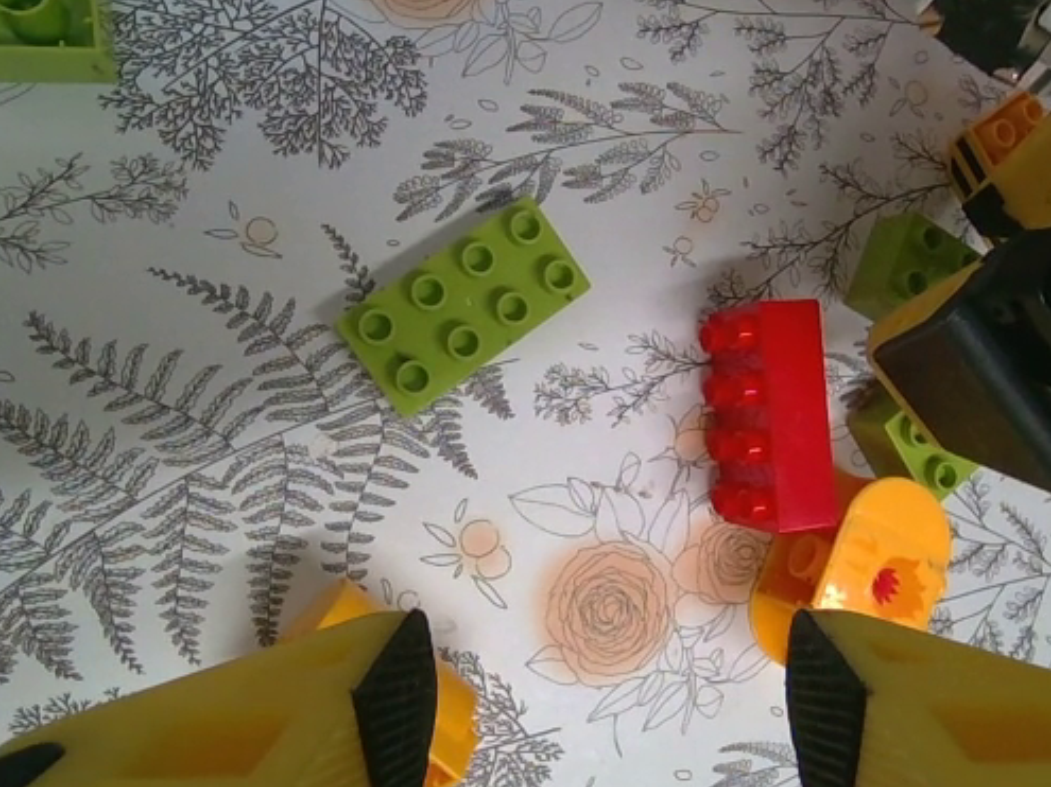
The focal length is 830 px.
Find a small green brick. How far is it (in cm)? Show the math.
Position in the image: (911, 251)
Edges: (849, 287), (944, 230)
Span in pixels = √((944 - 849)² + (287 - 230)²) = 111 px
Physical span ≈ 3.4 cm
Depth = focal length × physical span / span in pixels = 830 × 3.4 / 111 = 25.4 cm
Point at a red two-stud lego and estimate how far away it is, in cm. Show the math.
Position in the image: (769, 446)
Edges: (755, 303), (778, 531)
Span in pixels = √((778 - 755)² + (531 - 303)²) = 229 px
Physical span ≈ 6.2 cm
Depth = focal length × physical span / span in pixels = 830 × 6.2 / 229 = 22.5 cm
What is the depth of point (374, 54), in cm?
22.8
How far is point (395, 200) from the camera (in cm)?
22.7
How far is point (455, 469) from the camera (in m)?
0.226
